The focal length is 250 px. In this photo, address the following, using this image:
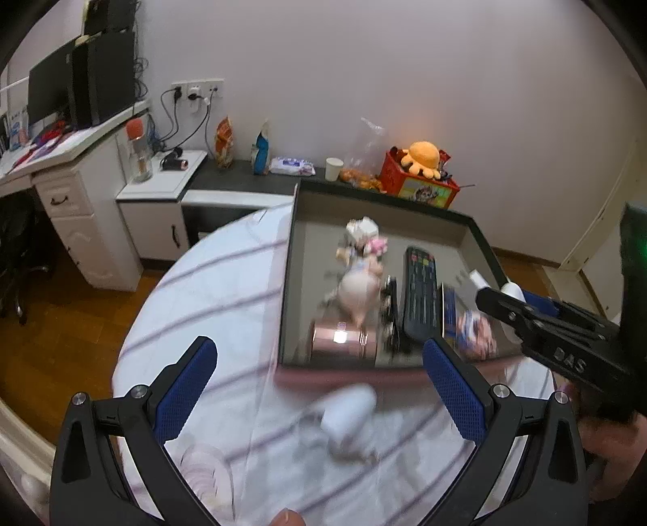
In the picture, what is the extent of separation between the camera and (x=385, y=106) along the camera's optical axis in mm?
899

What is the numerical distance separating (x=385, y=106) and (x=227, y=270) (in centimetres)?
102.6

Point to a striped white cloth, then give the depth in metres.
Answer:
(210,308), 0.227 metres

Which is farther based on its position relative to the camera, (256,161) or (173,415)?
(256,161)

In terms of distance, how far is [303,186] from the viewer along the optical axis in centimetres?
30.9

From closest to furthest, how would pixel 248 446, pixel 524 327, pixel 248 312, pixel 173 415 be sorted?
pixel 173 415
pixel 524 327
pixel 248 446
pixel 248 312

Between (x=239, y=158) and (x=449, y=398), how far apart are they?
1.203 meters

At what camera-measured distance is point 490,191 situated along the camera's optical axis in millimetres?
1235

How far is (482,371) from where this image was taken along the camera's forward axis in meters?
0.206

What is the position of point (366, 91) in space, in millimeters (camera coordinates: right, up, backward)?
(204, 737, -848)

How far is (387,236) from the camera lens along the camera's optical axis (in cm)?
34.9

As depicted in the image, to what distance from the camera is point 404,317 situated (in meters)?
0.243

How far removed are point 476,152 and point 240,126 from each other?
120.2cm

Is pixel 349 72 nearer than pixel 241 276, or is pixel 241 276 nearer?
pixel 241 276

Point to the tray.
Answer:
(289, 283)

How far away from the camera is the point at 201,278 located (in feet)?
0.812

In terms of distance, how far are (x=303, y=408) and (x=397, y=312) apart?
0.474 ft

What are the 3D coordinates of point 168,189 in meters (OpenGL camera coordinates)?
(-0.558, 0.286, -0.777)

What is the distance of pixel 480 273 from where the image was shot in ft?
1.020
